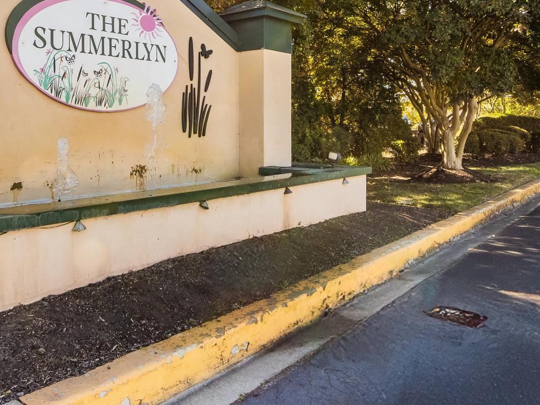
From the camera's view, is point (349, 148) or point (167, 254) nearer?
point (167, 254)

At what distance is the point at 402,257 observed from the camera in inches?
243

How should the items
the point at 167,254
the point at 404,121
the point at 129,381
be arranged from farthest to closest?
the point at 404,121 → the point at 167,254 → the point at 129,381

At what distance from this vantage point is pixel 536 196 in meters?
12.4

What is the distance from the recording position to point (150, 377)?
3147 millimetres

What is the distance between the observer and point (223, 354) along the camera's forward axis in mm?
3674

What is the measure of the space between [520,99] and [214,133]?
2083cm

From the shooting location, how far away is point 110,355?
331 centimetres

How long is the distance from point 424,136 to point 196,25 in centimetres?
1285

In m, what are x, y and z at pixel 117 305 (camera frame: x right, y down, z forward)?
(-1.17, 0.77, 3.95)

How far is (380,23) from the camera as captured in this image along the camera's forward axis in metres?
12.1

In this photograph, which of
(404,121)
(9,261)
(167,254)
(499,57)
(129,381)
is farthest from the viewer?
(404,121)

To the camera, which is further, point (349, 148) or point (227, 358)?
point (349, 148)

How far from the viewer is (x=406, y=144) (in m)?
16.2

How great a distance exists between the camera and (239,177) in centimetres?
733

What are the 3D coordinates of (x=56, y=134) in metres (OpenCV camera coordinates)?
(-2.14, -0.67, 4.90)

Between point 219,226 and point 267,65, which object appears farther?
point 267,65

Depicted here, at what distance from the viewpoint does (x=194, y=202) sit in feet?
16.7

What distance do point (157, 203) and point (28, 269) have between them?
127 cm

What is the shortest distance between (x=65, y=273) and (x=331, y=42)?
10.6 m

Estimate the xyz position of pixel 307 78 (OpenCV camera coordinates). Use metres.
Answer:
(0.86, -2.93, 11.81)

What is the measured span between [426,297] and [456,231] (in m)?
2.85

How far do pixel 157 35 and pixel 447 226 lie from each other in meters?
4.86
